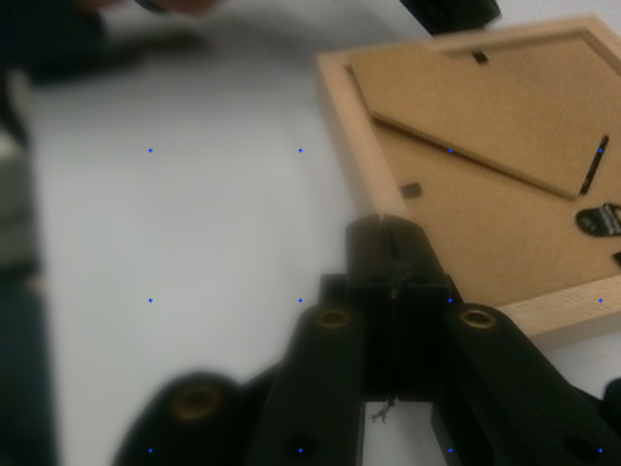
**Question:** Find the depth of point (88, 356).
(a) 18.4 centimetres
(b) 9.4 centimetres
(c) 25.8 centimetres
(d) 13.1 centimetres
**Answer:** (d) 13.1 centimetres

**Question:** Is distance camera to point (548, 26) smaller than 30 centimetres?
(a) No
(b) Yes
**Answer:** (b) Yes

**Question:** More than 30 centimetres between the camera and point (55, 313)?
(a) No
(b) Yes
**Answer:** (a) No

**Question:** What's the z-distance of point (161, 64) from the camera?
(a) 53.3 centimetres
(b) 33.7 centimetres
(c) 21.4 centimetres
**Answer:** (c) 21.4 centimetres

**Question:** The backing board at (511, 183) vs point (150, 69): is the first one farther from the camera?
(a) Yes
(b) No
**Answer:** (b) No

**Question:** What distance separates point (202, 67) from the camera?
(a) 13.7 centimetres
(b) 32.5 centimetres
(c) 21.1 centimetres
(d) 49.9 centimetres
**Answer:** (c) 21.1 centimetres

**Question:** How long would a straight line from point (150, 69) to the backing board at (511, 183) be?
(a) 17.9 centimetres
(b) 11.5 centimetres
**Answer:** (a) 17.9 centimetres

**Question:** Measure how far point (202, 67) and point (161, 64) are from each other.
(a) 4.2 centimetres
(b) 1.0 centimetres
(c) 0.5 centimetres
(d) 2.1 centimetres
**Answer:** (d) 2.1 centimetres

